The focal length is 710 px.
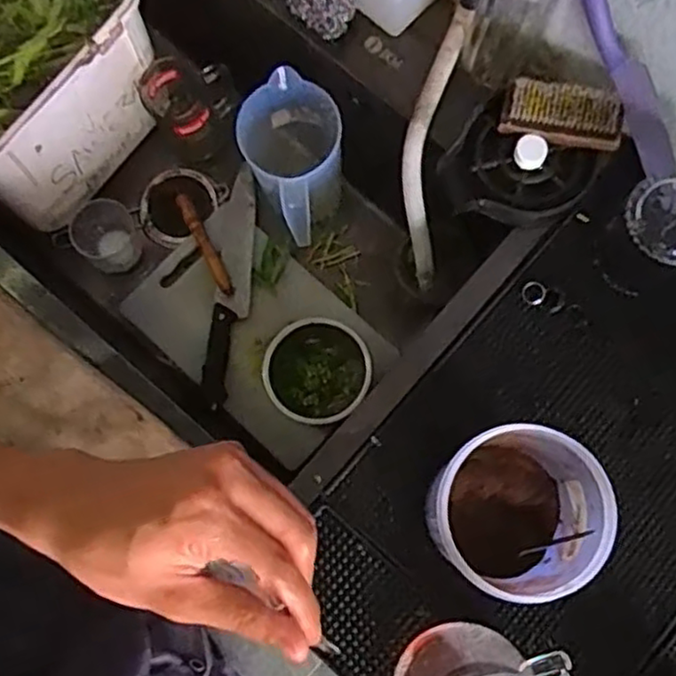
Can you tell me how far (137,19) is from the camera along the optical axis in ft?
2.478

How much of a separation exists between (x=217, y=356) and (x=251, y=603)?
543 millimetres

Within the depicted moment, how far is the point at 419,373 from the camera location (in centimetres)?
63.8

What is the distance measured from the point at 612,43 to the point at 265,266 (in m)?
0.434

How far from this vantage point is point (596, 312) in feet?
2.099

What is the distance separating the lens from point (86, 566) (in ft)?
1.039

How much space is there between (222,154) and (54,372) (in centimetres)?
40.5

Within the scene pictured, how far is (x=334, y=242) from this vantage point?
34.42 inches

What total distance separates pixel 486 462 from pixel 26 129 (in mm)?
542

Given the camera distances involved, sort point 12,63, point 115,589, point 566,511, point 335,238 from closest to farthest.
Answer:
point 115,589 < point 566,511 < point 12,63 < point 335,238

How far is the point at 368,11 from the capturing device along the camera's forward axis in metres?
0.690

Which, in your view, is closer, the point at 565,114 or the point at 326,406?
the point at 565,114

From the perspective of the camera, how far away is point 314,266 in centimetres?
87.9

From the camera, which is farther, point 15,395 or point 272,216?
point 272,216

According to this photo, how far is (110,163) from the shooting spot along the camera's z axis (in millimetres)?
898

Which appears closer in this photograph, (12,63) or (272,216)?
(12,63)

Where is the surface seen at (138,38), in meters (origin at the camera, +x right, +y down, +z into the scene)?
(-0.212, -0.315, 0.775)

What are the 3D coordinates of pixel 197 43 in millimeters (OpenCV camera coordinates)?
(-162, -338, 843)

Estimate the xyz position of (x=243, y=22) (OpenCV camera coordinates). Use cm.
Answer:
(-10.7, -35.6, 82.9)

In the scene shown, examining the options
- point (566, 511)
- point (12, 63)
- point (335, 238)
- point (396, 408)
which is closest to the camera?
point (566, 511)

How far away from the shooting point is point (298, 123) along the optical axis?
0.826 m

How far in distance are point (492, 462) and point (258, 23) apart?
1.876 feet

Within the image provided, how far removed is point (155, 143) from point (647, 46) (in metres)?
0.573
